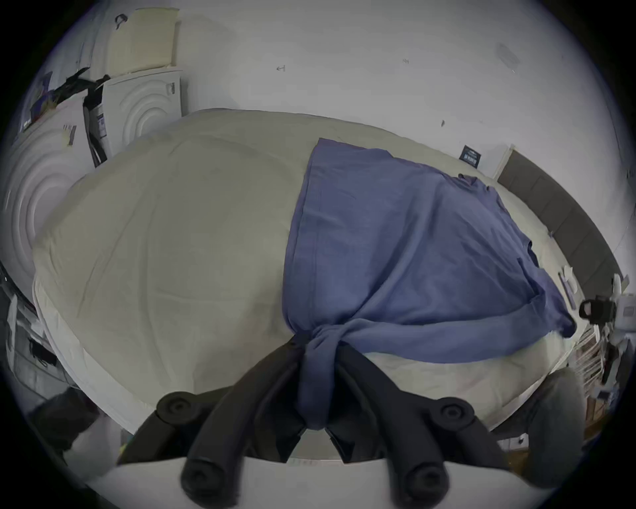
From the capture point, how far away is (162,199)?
0.662 feet

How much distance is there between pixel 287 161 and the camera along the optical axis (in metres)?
0.299

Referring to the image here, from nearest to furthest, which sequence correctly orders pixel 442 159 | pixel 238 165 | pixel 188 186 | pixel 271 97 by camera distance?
pixel 188 186, pixel 238 165, pixel 442 159, pixel 271 97

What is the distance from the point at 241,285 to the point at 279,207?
10.7 cm

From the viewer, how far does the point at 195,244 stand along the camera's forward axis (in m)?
0.167

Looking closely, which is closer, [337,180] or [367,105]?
[337,180]

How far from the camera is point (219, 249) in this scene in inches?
6.60

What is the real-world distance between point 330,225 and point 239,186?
0.140 metres

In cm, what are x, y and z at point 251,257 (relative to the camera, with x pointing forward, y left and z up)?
(16.9, 6.2, -0.2)

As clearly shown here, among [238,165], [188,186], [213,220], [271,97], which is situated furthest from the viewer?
[271,97]

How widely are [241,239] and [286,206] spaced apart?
70mm

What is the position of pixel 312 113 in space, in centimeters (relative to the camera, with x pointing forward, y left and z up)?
(85.6, 3.4, 79.4)

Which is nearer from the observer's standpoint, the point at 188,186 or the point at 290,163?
the point at 188,186

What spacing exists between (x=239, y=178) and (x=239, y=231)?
0.115 meters

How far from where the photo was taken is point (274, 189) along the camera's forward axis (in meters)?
0.240

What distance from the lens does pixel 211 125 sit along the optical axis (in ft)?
1.534

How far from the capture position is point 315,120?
2.210 feet

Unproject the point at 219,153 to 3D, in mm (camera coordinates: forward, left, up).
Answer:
(304, 196, 201)

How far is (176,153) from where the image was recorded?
30.3 centimetres

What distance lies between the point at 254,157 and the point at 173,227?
20.1 centimetres

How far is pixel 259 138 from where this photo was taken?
15.00 inches

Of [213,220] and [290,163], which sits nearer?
[213,220]

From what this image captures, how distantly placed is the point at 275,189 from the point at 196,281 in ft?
0.509
